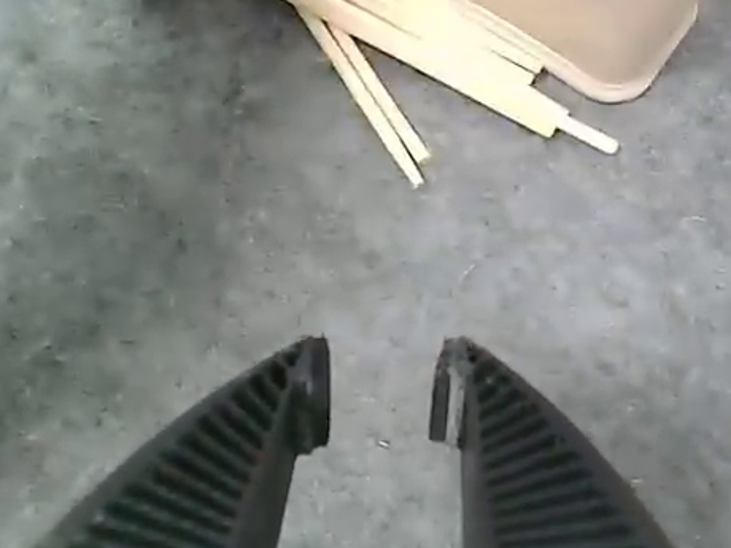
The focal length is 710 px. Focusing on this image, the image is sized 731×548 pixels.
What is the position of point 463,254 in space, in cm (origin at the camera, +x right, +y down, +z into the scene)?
(3.4, -0.7, 24.5)

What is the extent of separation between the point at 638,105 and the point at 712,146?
0.032 meters

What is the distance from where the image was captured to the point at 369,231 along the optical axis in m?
0.246

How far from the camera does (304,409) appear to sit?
121 mm

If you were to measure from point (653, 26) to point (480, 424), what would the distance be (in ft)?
0.590

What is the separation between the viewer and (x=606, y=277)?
24.4 centimetres

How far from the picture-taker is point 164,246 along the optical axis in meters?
0.241

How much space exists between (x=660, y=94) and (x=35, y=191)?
0.232m

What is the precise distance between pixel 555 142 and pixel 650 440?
0.110 meters

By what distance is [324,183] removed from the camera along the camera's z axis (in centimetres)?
25.2

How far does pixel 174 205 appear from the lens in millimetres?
246

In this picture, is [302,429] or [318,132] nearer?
[302,429]

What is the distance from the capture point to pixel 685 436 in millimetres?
226

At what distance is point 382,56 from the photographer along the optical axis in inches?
10.74

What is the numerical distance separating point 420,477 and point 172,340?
8.8cm

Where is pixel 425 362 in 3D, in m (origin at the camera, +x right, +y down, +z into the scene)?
(0.019, 0.029, 0.231)

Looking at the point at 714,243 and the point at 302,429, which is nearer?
the point at 302,429

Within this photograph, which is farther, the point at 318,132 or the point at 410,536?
the point at 318,132

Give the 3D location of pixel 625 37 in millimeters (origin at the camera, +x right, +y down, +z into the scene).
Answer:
(89, -81, 241)

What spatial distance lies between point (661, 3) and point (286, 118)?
132mm

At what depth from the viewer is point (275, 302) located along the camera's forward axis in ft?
0.774

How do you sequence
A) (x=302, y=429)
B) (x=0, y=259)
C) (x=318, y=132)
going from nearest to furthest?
(x=302, y=429), (x=0, y=259), (x=318, y=132)

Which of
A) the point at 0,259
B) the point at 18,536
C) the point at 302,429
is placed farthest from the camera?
the point at 0,259
